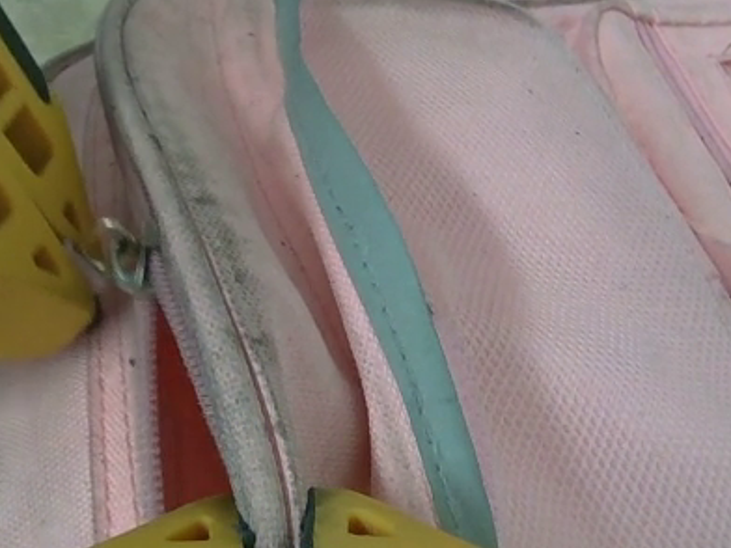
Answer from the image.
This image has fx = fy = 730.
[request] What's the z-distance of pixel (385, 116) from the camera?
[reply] 7.4 inches
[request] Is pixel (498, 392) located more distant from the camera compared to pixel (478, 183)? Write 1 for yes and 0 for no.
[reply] 0
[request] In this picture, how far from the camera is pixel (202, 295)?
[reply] 3.9 inches
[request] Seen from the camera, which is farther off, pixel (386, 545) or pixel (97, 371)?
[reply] pixel (97, 371)
